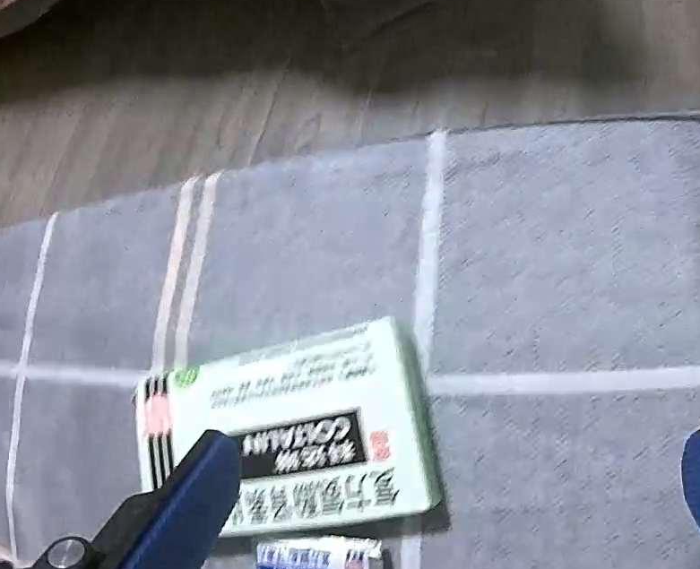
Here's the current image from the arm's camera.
(1) Distance of the point at 634,324 from the lens (inches)?
Solution: 7.2 in
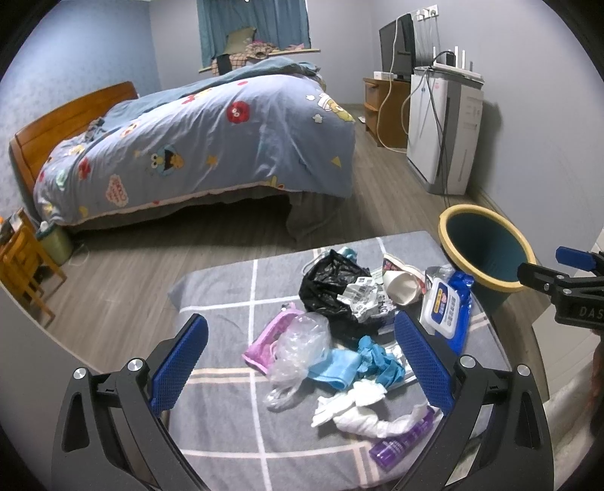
(2) Distance of the point at 479,174 from the lens (inches)?
Solution: 34.8 in
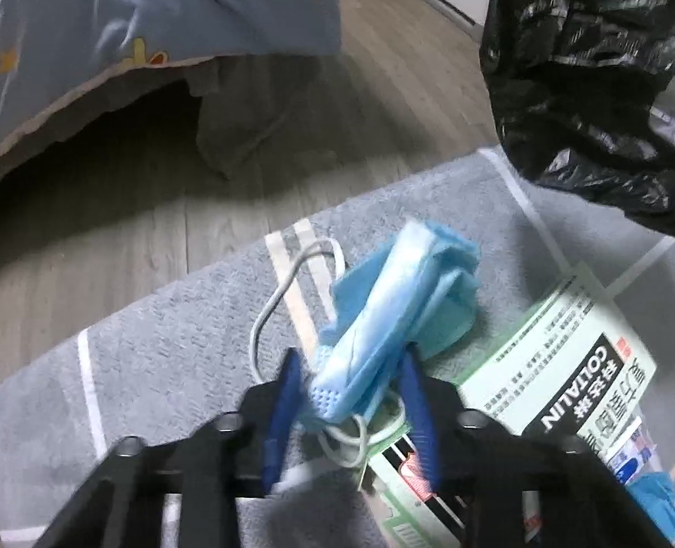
(3) Distance of the point at 153,467 from the lens (inches)?
Solution: 2.5 in
